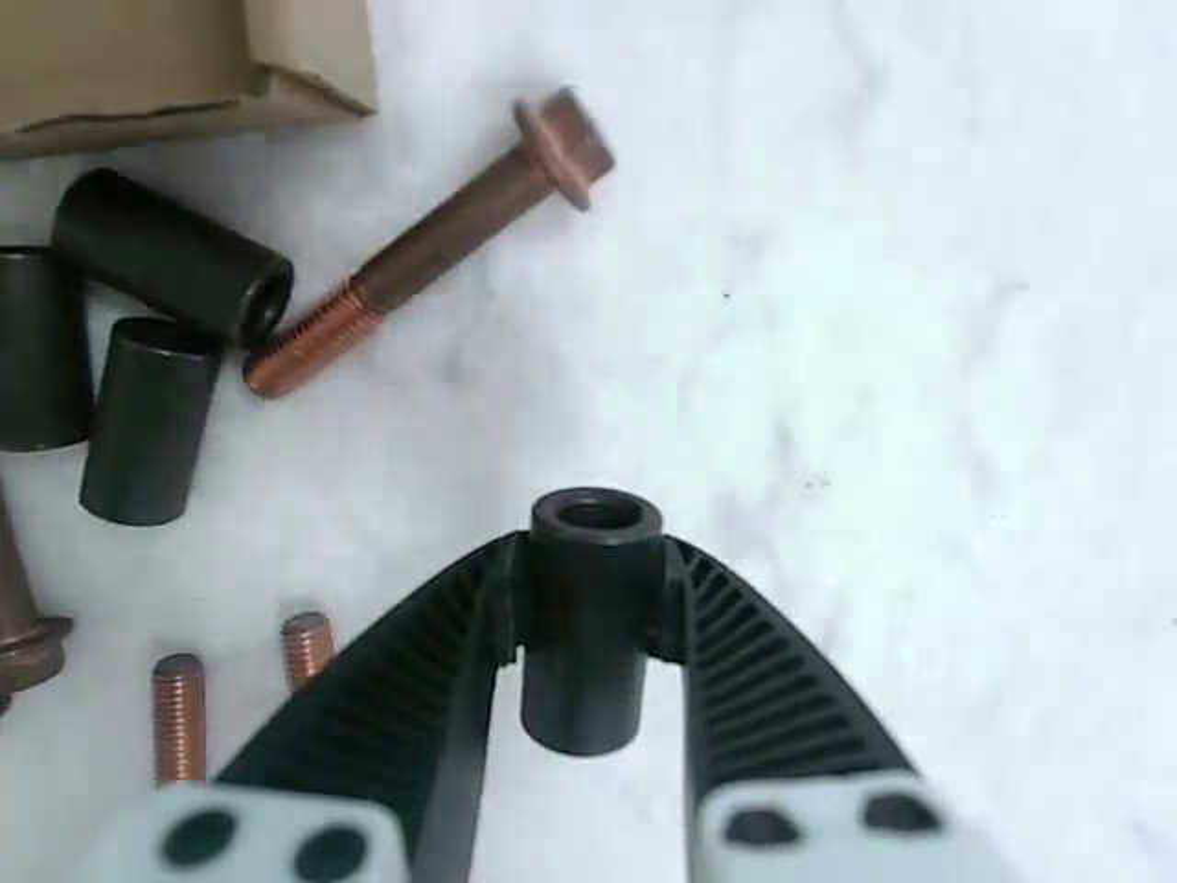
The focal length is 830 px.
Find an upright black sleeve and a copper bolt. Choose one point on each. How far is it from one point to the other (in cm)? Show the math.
Upright black sleeve: at (589, 617), depth ≈ 11.9 cm
Copper bolt: at (433, 245), depth ≈ 13.6 cm
Difference across the image ≈ 6.3 cm
Depth difference = 13.6 − 11.9 = 1.7 cm
Straight-line distance = √(difference across the image² + depth difference²) = √(6.3² + 1.7²) = 6.5 cm
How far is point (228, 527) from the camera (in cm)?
16.0
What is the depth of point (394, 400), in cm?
15.2
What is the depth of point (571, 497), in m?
0.130
